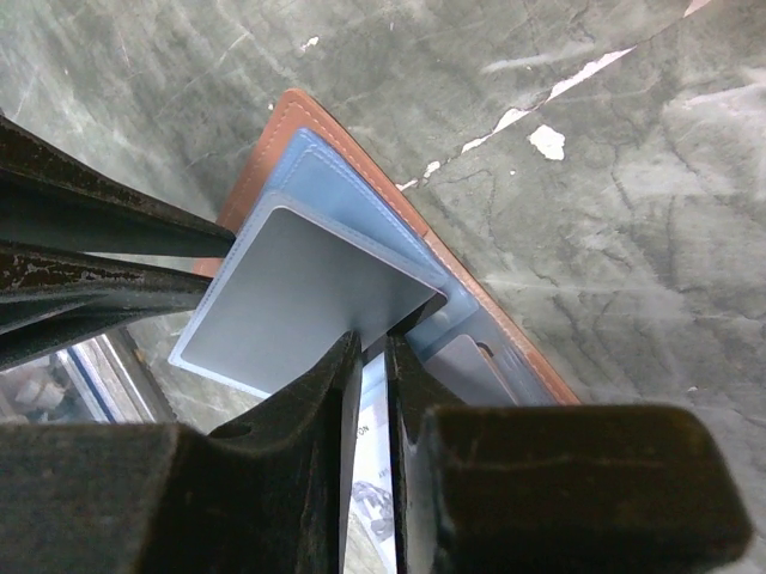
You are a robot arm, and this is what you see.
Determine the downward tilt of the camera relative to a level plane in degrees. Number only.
49
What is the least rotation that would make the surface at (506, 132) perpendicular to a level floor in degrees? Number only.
90
